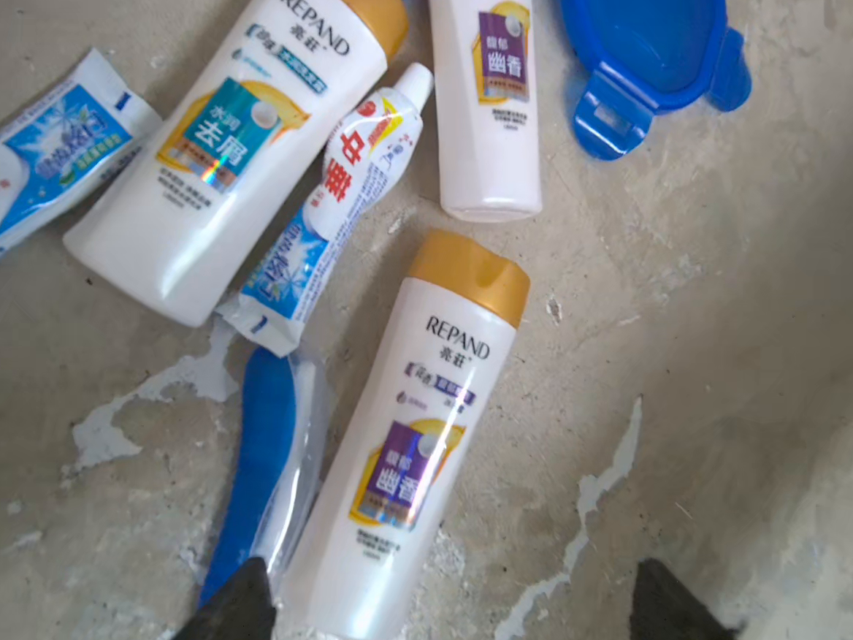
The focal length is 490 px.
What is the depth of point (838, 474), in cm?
24.7
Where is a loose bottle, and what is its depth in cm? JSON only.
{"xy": [407, 440], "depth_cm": 14.9}
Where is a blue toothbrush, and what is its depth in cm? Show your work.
Position in the image: (261, 462)
Edges: (234, 474), (316, 491)
Span in the image = √((316 − 234)² + (491 − 474)²) = 84 px
Physical span ≈ 2.5 cm
Distance from the camera = focal length × physical span / span in the image = 490 × 2.5 / 84 = 14.6 cm
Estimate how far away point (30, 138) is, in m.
0.136
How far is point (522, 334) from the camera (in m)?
0.192
